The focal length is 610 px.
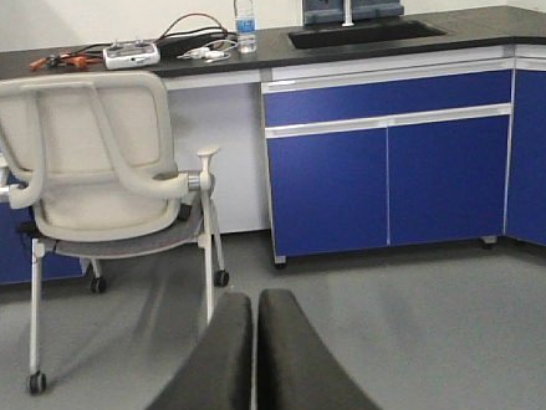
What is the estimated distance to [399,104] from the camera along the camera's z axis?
75.32 inches

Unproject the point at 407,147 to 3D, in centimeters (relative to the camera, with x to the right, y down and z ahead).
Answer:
(42.8, -18.6, 197.2)

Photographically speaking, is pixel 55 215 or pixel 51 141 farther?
pixel 55 215

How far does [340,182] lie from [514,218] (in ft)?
1.940

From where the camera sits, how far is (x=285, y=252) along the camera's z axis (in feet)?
6.898

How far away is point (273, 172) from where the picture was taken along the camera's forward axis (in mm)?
1977

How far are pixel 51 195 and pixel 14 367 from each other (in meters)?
0.597

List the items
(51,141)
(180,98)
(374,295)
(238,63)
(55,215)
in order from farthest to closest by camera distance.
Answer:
(180,98) > (374,295) > (238,63) > (55,215) > (51,141)

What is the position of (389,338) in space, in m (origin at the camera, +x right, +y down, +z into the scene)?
(0.330, 0.378, 1.771)

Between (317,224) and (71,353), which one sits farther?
(317,224)

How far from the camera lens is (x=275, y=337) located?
0.097 metres

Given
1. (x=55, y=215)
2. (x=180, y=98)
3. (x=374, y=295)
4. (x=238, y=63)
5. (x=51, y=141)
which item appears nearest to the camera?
(x=51, y=141)

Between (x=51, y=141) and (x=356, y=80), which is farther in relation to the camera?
(x=356, y=80)

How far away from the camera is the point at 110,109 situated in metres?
1.342

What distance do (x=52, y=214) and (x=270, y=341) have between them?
1546 millimetres

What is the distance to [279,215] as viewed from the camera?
2.043 metres

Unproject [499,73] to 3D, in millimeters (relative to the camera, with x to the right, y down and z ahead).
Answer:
(690, -402, 1893)

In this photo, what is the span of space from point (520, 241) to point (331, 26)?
3.429 feet

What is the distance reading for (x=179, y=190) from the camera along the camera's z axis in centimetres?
146.6

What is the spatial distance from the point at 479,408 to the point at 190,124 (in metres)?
1.309

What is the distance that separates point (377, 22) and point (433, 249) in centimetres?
85.9

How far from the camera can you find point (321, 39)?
2.137 metres

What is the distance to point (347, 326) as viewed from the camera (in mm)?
1838
